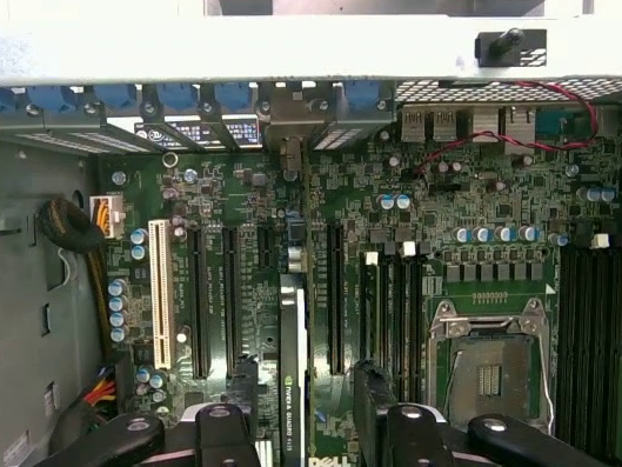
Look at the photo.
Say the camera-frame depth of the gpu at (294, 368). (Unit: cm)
21.0 cm

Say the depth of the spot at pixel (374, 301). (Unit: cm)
27.6 cm

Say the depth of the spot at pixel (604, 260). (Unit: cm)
29.0 cm

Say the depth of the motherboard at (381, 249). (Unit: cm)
26.9 cm

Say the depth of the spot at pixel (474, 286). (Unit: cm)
28.7 cm

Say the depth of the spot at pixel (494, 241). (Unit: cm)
28.5 cm

